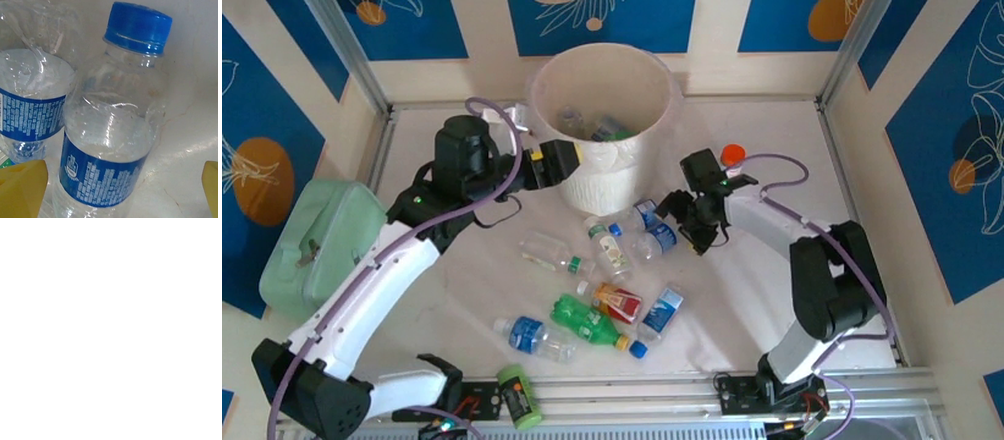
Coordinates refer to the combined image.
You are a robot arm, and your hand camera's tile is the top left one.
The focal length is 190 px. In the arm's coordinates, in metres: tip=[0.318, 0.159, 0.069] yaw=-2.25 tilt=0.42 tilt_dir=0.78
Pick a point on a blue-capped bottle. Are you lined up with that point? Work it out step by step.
Blue-capped bottle: at (109, 146)
Going straight down, the gripper lands at: (128, 165)
Offset right in the picture ~ -0.008 m
Offset up in the picture ~ 0.012 m
Picture right, in the arm's axes = (cos(yaw), sin(yaw)) = (cos(-2.25), sin(-2.25)) = (-0.628, -0.778)
Picture up, in the arm's axes = (-sin(yaw), cos(yaw)) = (0.778, -0.628)
Move = offset right * picture right + offset up * picture up = -0.008 * (-0.628, -0.778) + 0.012 * (0.778, -0.628) = (0.014, -0.001) m
Goal = tip + move = (0.318, 0.159) + (0.014, -0.001) = (0.332, 0.158) m
Distance to move = sqrt(0.014**2 + (-0.001)**2) = 0.014 m
Lined up (within 0.02 m)? 0.014 < 0.02, so yes
